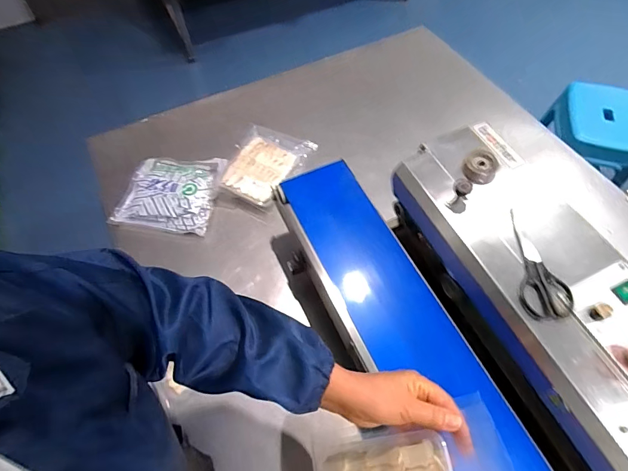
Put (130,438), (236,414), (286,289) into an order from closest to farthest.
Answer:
(130,438) → (236,414) → (286,289)

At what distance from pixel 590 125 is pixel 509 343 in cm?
117.5

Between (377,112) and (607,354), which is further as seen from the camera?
(377,112)

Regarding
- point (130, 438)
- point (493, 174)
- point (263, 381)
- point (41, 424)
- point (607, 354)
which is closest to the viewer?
point (41, 424)

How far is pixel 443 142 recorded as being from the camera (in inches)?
23.60

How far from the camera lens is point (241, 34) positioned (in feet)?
6.908

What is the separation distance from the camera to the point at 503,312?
0.482 metres

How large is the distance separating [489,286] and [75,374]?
46.4cm

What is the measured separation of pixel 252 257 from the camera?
2.551 ft

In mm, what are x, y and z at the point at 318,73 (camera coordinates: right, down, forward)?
(11, -451, 1026)

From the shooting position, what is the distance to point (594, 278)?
0.466 metres

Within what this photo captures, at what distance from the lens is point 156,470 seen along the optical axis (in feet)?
0.934

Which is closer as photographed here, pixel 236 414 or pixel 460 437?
pixel 460 437

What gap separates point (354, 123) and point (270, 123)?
0.703 ft

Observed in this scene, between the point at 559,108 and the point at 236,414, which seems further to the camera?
the point at 559,108

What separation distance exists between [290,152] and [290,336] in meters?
0.594

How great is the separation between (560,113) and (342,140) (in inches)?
38.15

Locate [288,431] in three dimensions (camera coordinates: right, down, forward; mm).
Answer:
(-43, 325, 612)

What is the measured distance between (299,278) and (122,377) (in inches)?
18.10

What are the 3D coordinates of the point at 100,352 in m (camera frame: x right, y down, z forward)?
(-0.163, 0.089, 0.281)

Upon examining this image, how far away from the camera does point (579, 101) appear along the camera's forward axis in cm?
130.9

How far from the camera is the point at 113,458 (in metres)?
0.252

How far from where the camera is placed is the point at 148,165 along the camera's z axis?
0.862m
